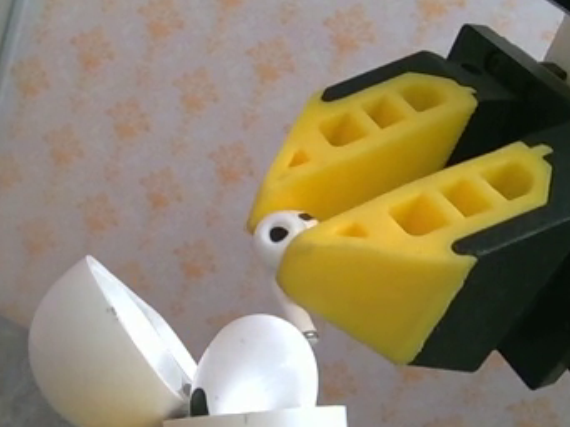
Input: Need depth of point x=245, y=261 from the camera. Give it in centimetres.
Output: 77.3
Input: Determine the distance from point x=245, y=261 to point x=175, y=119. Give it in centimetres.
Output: 18.5
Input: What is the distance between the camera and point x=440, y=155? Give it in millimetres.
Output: 175
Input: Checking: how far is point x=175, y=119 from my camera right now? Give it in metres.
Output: 0.782
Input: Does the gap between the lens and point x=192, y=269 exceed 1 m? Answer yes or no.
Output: No
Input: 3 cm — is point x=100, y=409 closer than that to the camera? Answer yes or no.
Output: No
